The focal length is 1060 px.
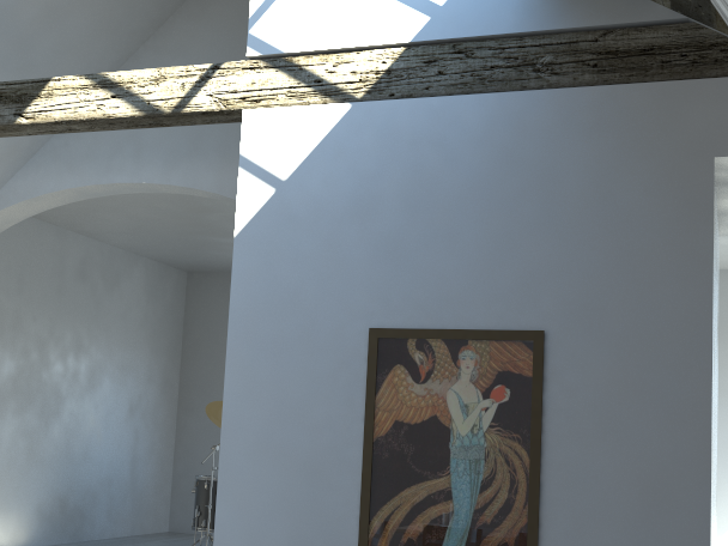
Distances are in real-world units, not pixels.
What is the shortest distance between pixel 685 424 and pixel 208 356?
8403mm

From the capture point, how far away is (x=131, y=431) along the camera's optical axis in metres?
11.0

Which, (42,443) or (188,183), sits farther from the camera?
(42,443)

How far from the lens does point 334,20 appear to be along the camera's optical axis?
481cm

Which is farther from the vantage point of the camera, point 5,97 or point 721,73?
point 5,97

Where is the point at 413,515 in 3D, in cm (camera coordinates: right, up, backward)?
(20, -99, -431)

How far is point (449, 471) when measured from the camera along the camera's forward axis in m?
4.29

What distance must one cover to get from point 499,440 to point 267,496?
104cm

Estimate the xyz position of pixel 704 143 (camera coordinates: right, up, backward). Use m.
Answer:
(1.32, 0.50, -4.20)

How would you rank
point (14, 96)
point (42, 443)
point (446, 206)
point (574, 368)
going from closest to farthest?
point (574, 368) → point (446, 206) → point (14, 96) → point (42, 443)

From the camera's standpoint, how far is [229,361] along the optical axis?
4700 millimetres

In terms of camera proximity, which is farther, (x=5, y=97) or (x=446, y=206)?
(x=5, y=97)

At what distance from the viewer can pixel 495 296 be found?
172 inches

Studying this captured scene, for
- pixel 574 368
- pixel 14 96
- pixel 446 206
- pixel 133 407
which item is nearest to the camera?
pixel 574 368

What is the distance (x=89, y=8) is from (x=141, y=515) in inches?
258

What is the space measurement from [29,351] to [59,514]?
1611 mm

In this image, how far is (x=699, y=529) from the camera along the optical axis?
156 inches

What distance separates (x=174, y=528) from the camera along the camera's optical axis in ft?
38.3

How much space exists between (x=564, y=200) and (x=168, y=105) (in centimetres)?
194

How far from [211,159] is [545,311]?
278 cm

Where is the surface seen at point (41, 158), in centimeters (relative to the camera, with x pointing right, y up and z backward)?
(-207, 74, -677)

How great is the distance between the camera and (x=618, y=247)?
424cm

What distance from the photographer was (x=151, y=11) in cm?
648
